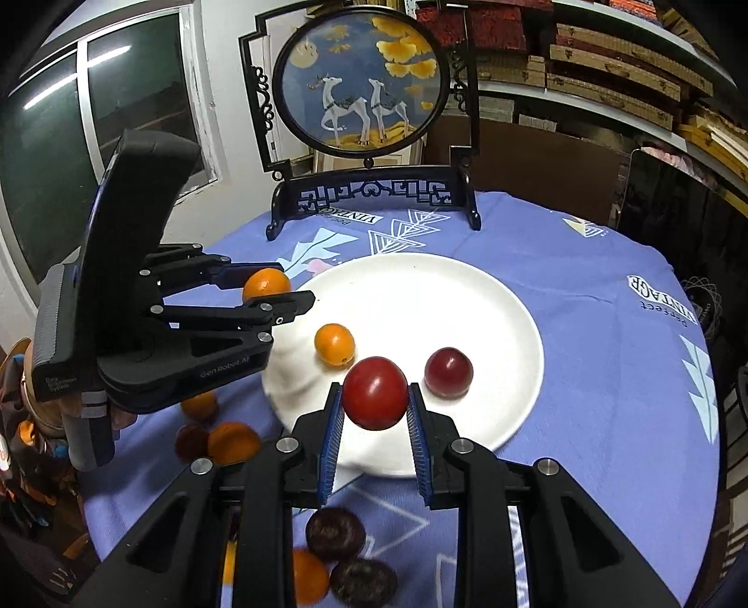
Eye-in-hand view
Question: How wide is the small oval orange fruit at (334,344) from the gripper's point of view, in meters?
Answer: The small oval orange fruit at (334,344): about 0.036 meters.

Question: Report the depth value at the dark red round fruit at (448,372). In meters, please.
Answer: About 0.211 meters.

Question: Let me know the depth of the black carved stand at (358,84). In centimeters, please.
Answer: Approximately 36.5 centimeters.

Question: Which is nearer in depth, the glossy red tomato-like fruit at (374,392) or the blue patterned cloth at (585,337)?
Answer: I'd say the glossy red tomato-like fruit.

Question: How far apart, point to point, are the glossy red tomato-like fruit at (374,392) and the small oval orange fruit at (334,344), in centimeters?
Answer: Roughly 14.0 centimeters in a straight line.

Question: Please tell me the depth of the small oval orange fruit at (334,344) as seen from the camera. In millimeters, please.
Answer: Depth: 241 millimeters.

